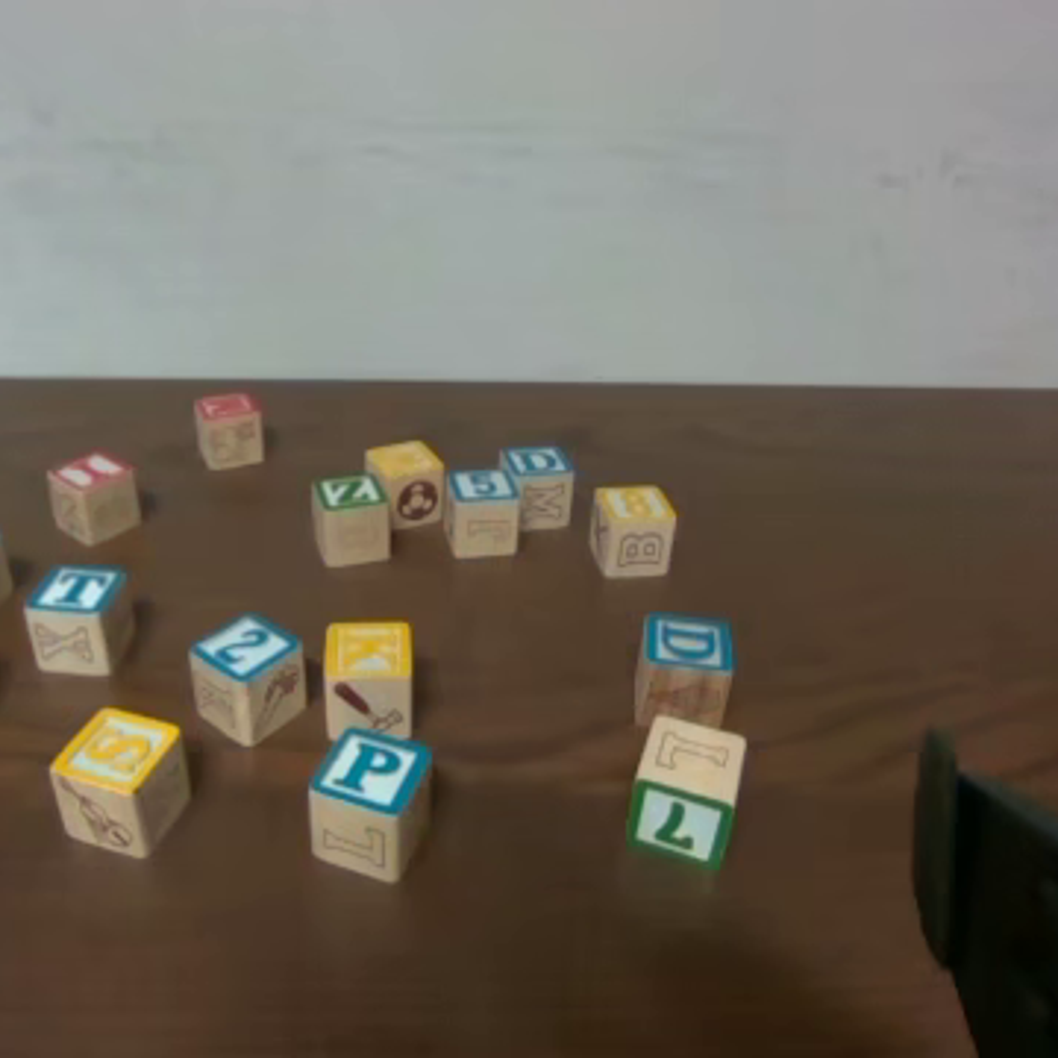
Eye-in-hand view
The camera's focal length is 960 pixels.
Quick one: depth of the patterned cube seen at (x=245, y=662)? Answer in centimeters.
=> About 33.3 cm from the camera.
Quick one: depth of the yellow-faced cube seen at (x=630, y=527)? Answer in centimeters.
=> About 42.5 cm from the camera.
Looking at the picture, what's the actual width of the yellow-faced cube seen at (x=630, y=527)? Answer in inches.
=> roughly 1.4 in
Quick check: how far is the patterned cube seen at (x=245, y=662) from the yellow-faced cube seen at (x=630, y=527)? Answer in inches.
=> About 7.3 in apart.
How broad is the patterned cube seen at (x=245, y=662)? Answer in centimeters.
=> Maybe 4.3 cm.
